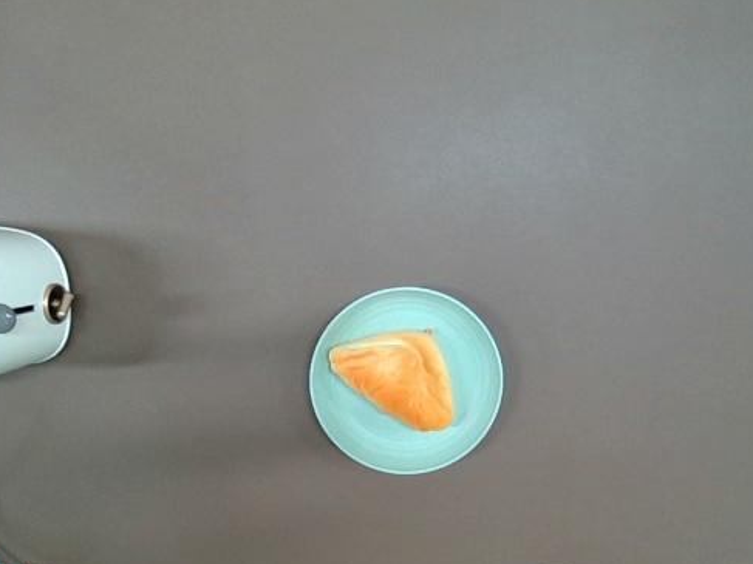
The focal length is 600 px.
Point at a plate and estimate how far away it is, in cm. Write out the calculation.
Location: (359, 428)
Endpoints: (310, 380), (503, 380)
Apparent size = 503 - 310 = 193 px
True size ≈ 20.1 cm
Distance from the camera = focal length · true size / apparent size = 600 · 20.1 / 193 = 62.5 cm
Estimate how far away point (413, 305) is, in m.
0.609
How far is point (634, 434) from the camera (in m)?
0.651
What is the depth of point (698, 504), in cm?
67.0
